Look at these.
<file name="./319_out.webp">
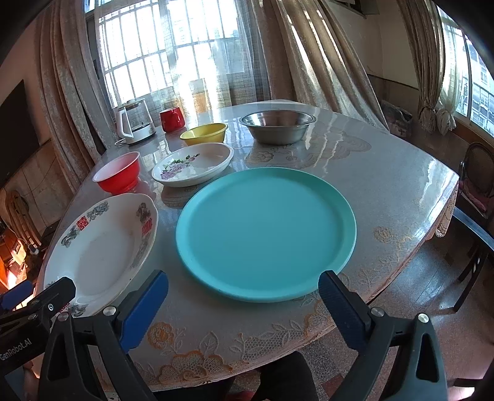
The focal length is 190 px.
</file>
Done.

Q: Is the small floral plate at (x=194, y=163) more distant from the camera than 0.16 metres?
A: Yes.
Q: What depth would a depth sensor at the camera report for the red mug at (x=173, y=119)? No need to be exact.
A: Seen from the camera, the red mug at (x=173, y=119) lies at a depth of 0.59 metres.
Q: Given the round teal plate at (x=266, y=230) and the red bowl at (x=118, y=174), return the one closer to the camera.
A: Of the round teal plate at (x=266, y=230) and the red bowl at (x=118, y=174), the lower depth value goes to the round teal plate.
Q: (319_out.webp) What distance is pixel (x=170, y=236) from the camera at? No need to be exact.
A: Pixel (x=170, y=236) lies at roughly 0.22 metres from the camera.
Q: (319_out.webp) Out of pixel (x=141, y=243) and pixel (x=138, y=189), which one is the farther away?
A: Depth comparison of pixel (x=141, y=243) and pixel (x=138, y=189): the farther is pixel (x=138, y=189).
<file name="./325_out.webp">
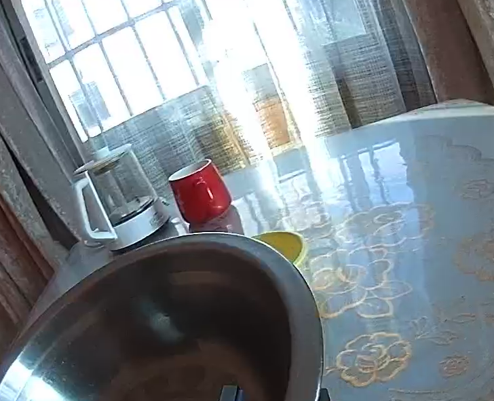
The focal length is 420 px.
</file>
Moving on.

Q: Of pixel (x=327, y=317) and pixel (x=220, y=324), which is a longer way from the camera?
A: Checking pixel (x=327, y=317) against pixel (x=220, y=324), the farther from the camera turns out to be pixel (x=327, y=317).
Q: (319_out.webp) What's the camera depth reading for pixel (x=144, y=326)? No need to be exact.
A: In camera coordinates, pixel (x=144, y=326) has a depth of 0.07 metres.
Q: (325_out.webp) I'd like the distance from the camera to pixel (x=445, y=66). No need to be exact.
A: Looking through the camera, pixel (x=445, y=66) is about 0.99 metres away.
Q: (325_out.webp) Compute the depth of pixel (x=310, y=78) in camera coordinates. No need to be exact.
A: The z-distance from the camera to pixel (x=310, y=78) is 1.14 metres.
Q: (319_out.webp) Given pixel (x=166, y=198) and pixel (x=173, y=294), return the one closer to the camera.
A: Comparing pixel (x=166, y=198) with pixel (x=173, y=294), the nearer to the camera is pixel (x=173, y=294).
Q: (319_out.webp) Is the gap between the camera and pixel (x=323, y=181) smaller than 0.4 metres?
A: Yes.
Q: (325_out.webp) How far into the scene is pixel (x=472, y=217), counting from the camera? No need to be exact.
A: The image puts pixel (x=472, y=217) at a depth of 0.40 metres.
